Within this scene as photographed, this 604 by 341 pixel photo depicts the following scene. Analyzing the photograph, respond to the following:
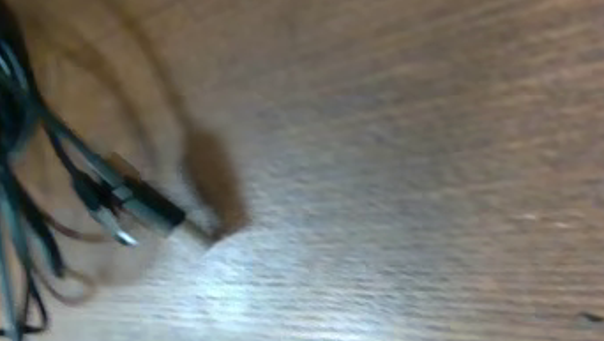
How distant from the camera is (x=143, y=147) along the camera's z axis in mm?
188

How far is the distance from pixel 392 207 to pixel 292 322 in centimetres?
5.5

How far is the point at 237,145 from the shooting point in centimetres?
16.4

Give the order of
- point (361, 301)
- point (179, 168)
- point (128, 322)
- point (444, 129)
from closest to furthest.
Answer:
1. point (444, 129)
2. point (361, 301)
3. point (179, 168)
4. point (128, 322)

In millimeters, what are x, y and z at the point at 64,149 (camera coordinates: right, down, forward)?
(-92, -8, 215)

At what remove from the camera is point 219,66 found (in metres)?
0.159

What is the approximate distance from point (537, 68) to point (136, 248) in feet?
0.492

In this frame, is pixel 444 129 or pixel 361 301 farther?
pixel 361 301

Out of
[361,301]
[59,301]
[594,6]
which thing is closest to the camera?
[594,6]

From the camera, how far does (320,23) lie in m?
0.138

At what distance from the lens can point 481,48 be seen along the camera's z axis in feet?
0.391

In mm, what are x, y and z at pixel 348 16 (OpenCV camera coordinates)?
(10, -35, 133)

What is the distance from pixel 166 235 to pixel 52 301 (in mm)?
108

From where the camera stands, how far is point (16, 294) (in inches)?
10.99

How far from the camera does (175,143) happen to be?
179 millimetres

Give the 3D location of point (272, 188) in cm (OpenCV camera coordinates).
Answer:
(-0.9, 0.5, 16.2)

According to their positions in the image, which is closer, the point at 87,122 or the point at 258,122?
the point at 258,122

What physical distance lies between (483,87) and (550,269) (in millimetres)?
41

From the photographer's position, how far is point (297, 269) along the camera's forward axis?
0.166m

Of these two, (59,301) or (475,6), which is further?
(59,301)

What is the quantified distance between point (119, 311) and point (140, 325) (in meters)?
0.013

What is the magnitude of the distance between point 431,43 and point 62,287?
0.204 meters

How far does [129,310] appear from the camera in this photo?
0.225 metres
